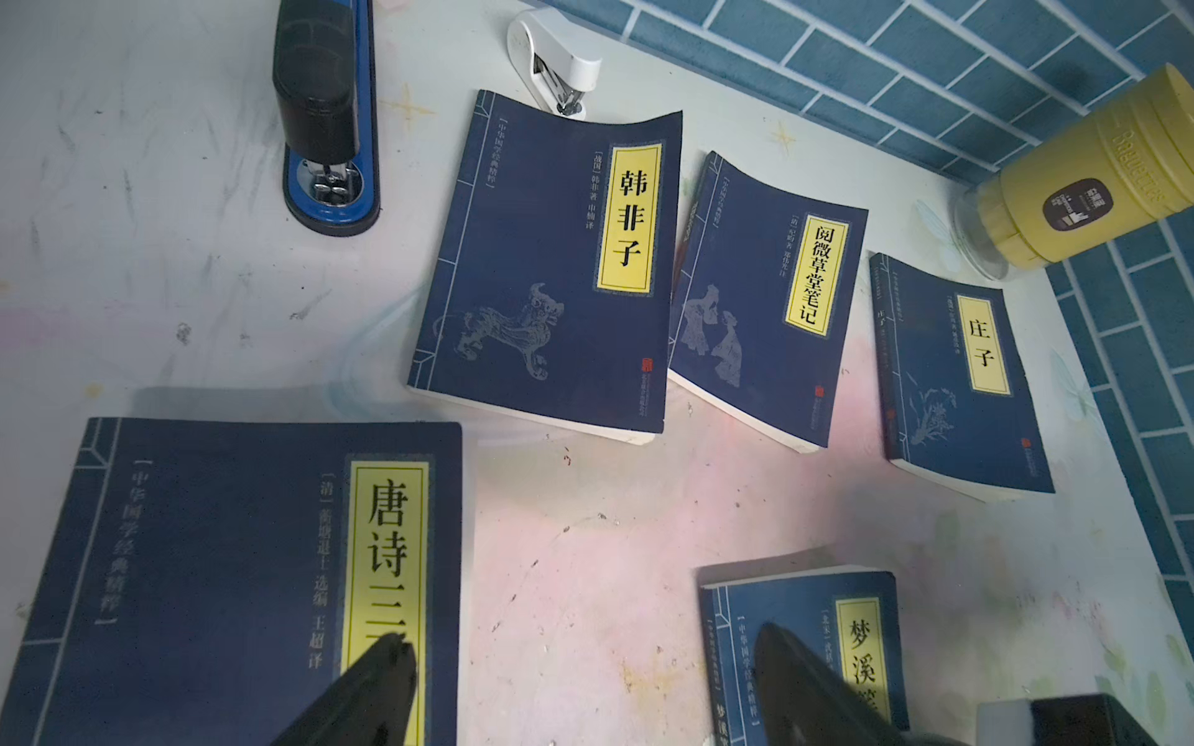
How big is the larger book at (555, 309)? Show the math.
True size ≈ 18.1 cm
Endpoints: (531, 419), (598, 123)
Size in pixels = √((598 − 531)² + (419 − 123)²) = 303 px
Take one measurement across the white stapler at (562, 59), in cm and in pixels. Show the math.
True size ≈ 4.6 cm
Endpoints: (525, 83), (589, 42)
Size in pixels = √((589 − 525)² + (83 − 42)²) = 76 px
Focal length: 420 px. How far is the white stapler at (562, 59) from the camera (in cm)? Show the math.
Depth = focal length × true size ÷ size in pixels = 420 × 4.6 ÷ 76 = 25.4 cm
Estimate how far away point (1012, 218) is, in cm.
42.0
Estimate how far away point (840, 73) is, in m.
0.399
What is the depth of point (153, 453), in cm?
14.5
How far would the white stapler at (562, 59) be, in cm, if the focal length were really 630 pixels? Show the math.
Depth = focal length × true size ÷ size in pixels = 630 × 4.6 ÷ 76 = 38.1 cm
